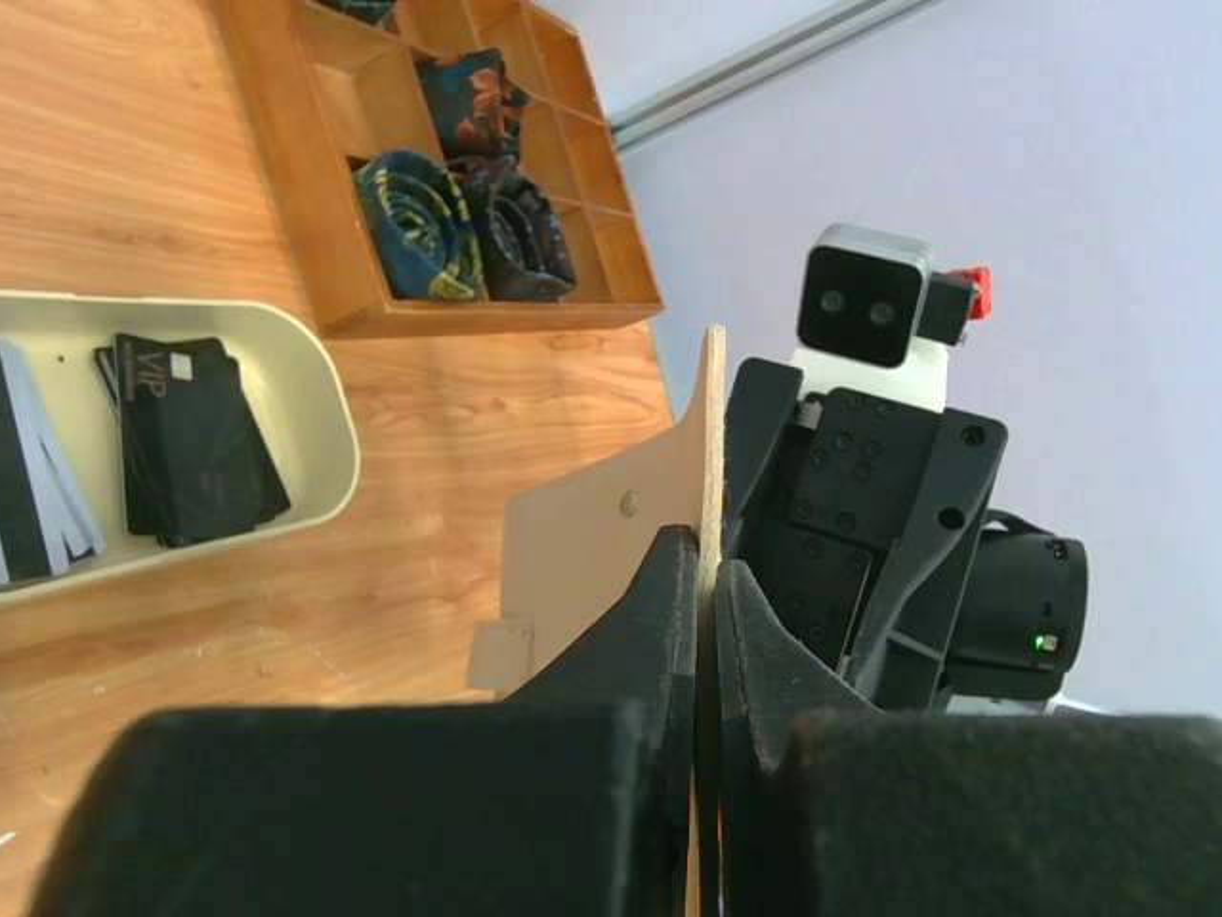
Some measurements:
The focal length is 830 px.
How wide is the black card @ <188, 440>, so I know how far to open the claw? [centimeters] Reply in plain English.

The width of the black card @ <188, 440> is 5.4 cm.

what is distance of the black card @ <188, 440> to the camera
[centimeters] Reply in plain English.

The z-distance from the camera to the black card @ <188, 440> is 35.0 cm.

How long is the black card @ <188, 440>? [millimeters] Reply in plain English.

A ruler laid along the black card @ <188, 440> would read about 84 mm.

